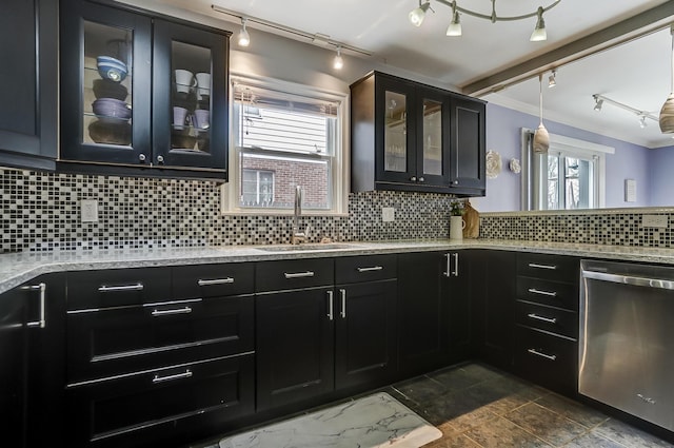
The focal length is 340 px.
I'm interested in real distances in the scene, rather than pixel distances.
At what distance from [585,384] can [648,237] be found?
1076mm

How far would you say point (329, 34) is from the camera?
2.58 metres

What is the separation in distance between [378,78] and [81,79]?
1.89 metres

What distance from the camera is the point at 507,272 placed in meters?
2.48

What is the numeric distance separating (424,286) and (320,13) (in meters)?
2.01

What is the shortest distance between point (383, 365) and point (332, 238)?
1.04 meters

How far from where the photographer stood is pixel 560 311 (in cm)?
216

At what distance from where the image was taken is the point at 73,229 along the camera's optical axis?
1.93 metres

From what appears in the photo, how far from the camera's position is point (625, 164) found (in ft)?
17.8

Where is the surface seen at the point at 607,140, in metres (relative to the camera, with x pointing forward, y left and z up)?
(5.18, -4.09, 1.26)

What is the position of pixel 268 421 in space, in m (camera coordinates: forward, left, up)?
(1.90, 0.38, -1.10)

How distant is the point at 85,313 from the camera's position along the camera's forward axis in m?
1.46

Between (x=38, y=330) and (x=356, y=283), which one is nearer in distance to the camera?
(x=38, y=330)

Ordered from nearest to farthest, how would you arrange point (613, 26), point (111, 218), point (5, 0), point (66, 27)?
point (5, 0) < point (66, 27) < point (111, 218) < point (613, 26)

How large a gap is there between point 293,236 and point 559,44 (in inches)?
101

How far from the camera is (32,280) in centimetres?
130

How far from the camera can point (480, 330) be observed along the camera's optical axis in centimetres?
266

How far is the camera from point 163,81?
6.26 ft

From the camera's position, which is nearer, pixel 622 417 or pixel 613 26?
pixel 622 417

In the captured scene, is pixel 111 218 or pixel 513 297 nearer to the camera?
pixel 111 218

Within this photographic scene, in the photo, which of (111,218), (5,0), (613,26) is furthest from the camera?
(613,26)

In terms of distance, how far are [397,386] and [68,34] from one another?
9.01ft

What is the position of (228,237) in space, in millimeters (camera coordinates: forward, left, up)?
(2375, 756, -95)
